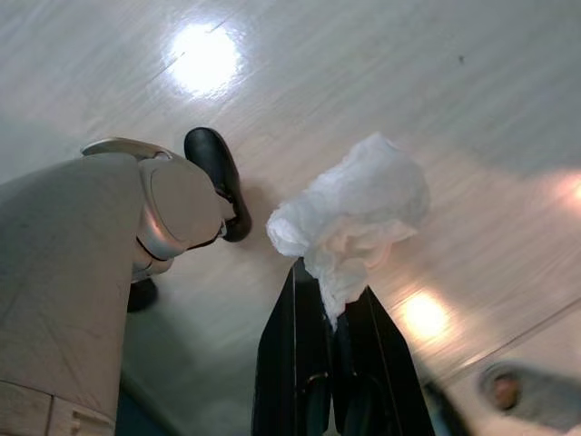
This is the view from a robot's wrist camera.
In camera coordinates, point (x=33, y=398) has a depth of 0.099 m.
A straight line from point (x=33, y=398) to the pale wood floor at (x=453, y=109) would be 0.606 m long.
Judging by eye, the pale wood floor at (x=453, y=109) is 0.568 m from the camera.
